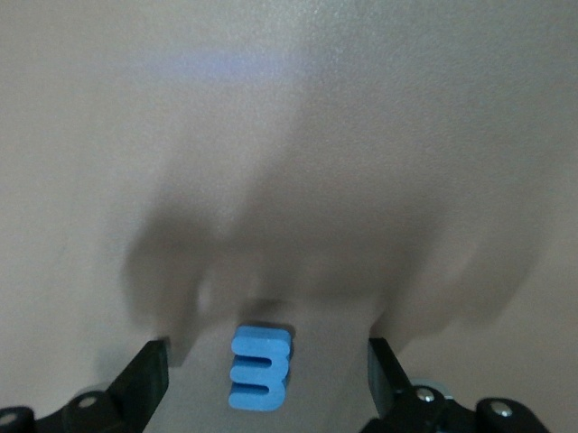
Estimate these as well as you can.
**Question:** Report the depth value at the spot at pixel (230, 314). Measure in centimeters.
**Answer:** 14.6 centimeters

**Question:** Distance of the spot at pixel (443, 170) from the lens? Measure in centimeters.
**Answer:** 12.8 centimeters

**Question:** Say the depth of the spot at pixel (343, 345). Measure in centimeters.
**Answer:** 14.9 centimeters

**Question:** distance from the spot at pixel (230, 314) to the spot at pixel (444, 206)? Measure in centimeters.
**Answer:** 9.5 centimeters

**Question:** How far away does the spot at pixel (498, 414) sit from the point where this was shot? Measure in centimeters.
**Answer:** 9.3 centimeters

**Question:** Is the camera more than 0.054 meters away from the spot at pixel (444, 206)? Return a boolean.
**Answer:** True

